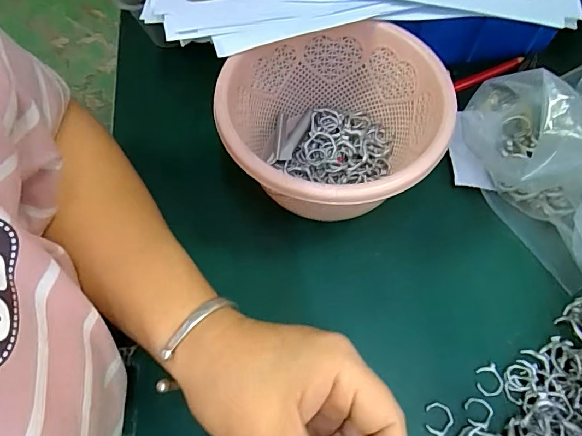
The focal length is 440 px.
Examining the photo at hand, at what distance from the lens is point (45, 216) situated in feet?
0.747

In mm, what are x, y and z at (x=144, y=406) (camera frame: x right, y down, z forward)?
(-92, 119, 275)

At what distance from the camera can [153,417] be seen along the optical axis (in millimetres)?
272

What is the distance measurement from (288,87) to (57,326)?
23.8 centimetres

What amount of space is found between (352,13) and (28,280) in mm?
251

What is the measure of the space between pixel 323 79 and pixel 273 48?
5.5 centimetres

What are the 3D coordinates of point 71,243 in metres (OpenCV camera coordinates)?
(-0.115, 0.013, 0.229)

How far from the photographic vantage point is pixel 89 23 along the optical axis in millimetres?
1611

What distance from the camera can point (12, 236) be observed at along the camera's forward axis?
17.0cm

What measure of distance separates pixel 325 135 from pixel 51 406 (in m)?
0.258

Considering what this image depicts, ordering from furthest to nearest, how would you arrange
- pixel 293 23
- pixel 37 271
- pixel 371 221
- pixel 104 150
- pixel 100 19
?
1. pixel 100 19
2. pixel 371 221
3. pixel 293 23
4. pixel 104 150
5. pixel 37 271

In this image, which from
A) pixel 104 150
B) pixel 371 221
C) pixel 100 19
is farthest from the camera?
pixel 100 19

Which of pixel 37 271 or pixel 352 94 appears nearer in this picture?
pixel 37 271

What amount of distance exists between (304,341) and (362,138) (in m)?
0.198

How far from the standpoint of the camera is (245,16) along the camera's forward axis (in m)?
0.296

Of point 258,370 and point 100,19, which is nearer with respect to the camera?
point 258,370

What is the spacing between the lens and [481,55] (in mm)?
388

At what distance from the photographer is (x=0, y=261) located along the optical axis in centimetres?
16.6

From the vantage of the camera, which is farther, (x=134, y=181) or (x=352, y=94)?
(x=352, y=94)

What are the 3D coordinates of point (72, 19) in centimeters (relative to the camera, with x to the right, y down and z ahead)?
(-83.6, -75.9, 167.1)

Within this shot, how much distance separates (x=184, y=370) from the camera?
19.9 cm

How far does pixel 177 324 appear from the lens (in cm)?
20.8

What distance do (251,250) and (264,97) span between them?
11.7cm
